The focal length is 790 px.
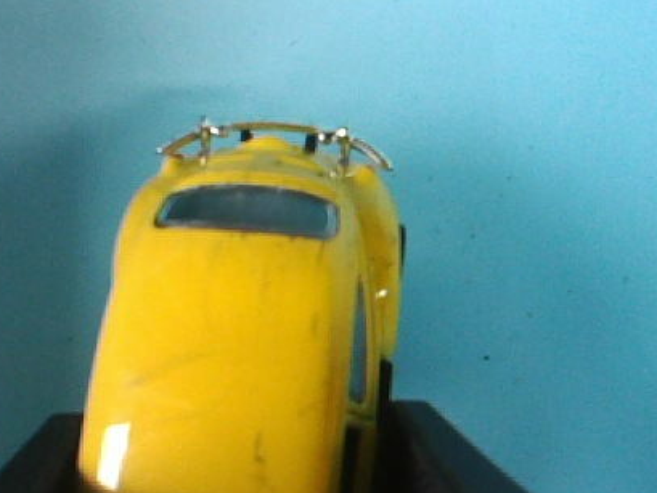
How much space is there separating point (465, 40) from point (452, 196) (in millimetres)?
37

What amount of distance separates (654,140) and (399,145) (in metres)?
0.057

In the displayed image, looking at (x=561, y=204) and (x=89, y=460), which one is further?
(x=561, y=204)

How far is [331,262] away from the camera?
0.314 ft

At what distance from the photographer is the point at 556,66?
0.187 m

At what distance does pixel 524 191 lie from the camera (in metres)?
0.182

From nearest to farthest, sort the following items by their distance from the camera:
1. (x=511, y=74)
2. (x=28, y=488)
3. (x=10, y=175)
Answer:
(x=28, y=488), (x=10, y=175), (x=511, y=74)

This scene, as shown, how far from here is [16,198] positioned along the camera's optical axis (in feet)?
0.542

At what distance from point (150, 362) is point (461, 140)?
0.366 ft

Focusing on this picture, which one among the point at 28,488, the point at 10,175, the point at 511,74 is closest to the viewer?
the point at 28,488

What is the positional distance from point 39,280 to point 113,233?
1.8cm

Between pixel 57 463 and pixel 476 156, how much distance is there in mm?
122

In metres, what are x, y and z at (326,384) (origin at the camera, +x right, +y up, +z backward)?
(0.000, -0.016, -0.091)

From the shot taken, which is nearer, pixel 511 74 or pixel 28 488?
pixel 28 488

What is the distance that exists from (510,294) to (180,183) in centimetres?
9.9

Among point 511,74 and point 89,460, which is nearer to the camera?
point 89,460

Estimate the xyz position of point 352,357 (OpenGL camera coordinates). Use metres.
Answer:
(0.003, -0.014, -0.100)

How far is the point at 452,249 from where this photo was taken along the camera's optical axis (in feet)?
0.584

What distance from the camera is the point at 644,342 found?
0.179 m

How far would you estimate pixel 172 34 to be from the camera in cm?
17.6

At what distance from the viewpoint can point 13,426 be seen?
0.157 metres

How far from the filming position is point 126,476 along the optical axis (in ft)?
0.284

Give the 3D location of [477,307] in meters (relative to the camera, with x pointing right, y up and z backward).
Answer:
(0.033, -0.013, -0.177)
